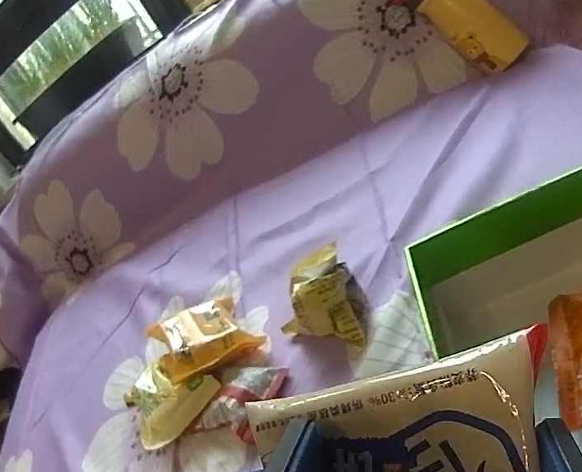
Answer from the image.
pixel (367, 345) or pixel (503, 277) farther away - Pixel (367, 345).
Euclidean pixel (572, 277)–pixel (367, 345) - 14.7 centimeters.
pixel (76, 334) distance to camera - 63.7 centimeters.
pixel (171, 374) camera range - 40.1 centimeters.
camera range to pixel (391, 435) - 10.9 centimeters.
pixel (177, 435) camera range - 37.4 centimeters.
pixel (572, 277) camera distance - 27.9 centimeters.
pixel (76, 334) to pixel (177, 435) dist - 33.3 centimeters.
